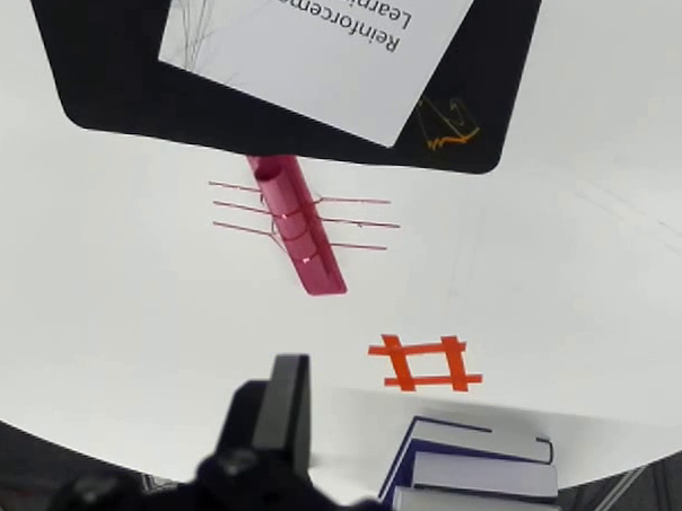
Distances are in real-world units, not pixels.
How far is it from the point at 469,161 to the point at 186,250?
31.5 cm

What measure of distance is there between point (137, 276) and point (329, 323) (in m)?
0.217

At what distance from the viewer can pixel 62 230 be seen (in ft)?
2.667

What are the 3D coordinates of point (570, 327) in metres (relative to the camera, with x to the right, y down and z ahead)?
(0.249, 0.078, 0.826)

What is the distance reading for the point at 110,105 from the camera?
0.672 metres

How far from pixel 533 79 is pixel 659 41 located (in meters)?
0.093

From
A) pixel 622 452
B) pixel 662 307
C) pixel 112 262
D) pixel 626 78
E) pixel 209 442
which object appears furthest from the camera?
pixel 209 442

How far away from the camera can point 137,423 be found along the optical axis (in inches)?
44.16

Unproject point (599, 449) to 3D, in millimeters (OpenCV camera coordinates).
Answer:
(345, 260, 1012)

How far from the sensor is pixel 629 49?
0.568 metres

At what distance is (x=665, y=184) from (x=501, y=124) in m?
0.158

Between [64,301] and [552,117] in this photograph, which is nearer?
[552,117]

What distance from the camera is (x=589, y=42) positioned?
0.569 m

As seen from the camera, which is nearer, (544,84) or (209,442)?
(544,84)

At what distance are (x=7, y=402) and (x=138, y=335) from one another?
12.39 inches

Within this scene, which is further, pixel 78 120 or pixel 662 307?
pixel 662 307

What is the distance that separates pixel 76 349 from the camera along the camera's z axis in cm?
98.7

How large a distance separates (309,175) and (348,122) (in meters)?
0.114

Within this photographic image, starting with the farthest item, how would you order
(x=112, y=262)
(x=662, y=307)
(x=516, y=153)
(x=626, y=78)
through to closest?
(x=112, y=262) → (x=662, y=307) → (x=516, y=153) → (x=626, y=78)

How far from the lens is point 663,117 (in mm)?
608

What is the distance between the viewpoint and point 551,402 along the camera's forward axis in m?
0.939

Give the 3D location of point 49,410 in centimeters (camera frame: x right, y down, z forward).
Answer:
(-42.1, 22.5, 112.5)

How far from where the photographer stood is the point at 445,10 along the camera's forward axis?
0.519 m
